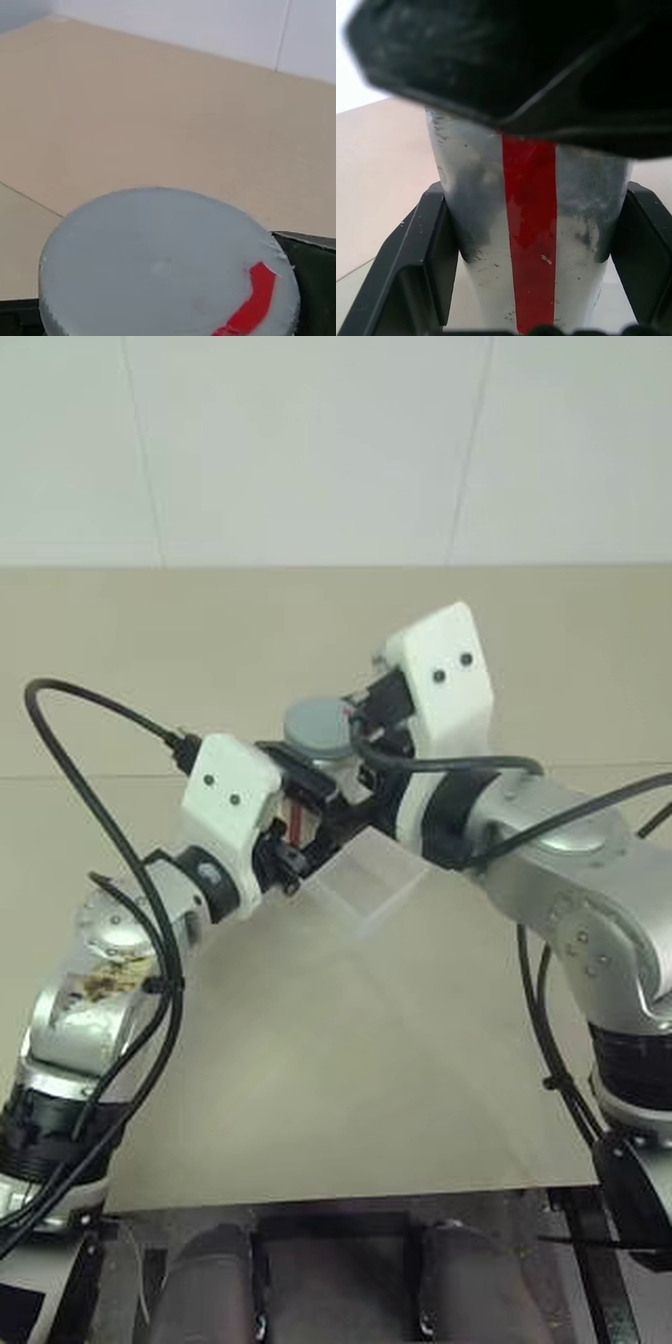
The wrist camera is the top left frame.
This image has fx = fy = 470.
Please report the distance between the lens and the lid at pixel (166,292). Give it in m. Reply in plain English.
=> The lid at pixel (166,292) has a depth from the camera of 0.08 metres.
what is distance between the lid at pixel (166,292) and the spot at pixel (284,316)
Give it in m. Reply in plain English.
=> Taking depth into account, the lid at pixel (166,292) and the spot at pixel (284,316) are 0.02 metres apart.
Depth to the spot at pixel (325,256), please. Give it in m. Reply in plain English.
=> In this image, the depth of the spot at pixel (325,256) is roughly 0.08 metres.
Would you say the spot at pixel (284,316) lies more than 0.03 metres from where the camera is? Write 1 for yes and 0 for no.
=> 1
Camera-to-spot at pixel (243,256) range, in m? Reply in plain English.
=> The estimated depth of the spot at pixel (243,256) from the camera is 0.09 metres.
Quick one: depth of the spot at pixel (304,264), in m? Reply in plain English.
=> The image puts the spot at pixel (304,264) at a depth of 0.09 metres.
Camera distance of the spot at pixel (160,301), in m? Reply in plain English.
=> Looking through the camera, the spot at pixel (160,301) is about 0.07 metres away.
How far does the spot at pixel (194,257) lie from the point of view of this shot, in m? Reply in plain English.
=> In camera coordinates, the spot at pixel (194,257) has a depth of 0.08 metres.
